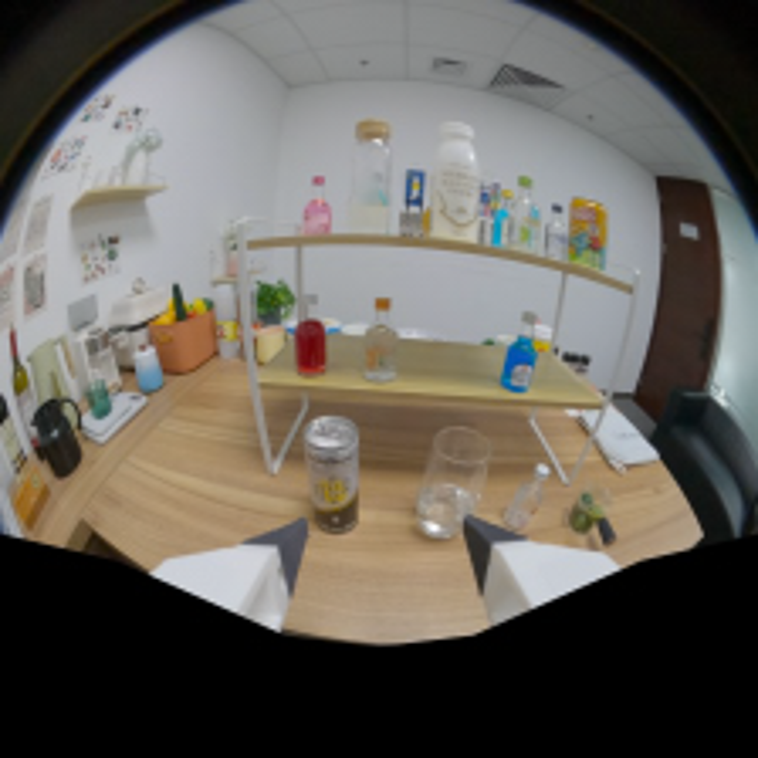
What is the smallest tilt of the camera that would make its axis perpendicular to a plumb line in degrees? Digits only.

26

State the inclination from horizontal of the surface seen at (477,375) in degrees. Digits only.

1

